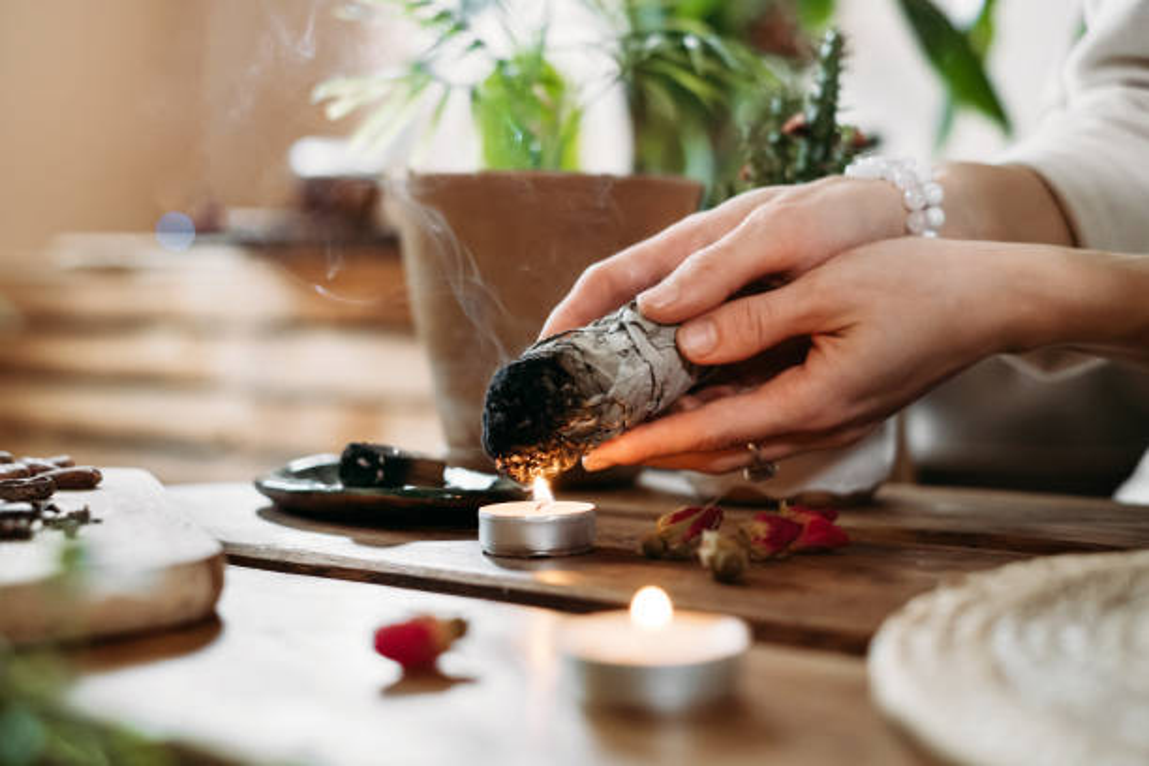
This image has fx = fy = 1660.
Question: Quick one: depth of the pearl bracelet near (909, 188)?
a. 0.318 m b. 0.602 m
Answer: b

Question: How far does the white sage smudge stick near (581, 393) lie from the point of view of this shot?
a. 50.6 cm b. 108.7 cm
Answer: a

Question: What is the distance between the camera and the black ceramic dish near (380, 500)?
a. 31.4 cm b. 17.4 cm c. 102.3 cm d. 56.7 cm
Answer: d

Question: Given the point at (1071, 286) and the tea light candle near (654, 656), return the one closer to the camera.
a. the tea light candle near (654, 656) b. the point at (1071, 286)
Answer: a

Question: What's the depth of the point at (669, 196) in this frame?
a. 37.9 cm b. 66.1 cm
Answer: b

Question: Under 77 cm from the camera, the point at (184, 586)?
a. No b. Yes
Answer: b

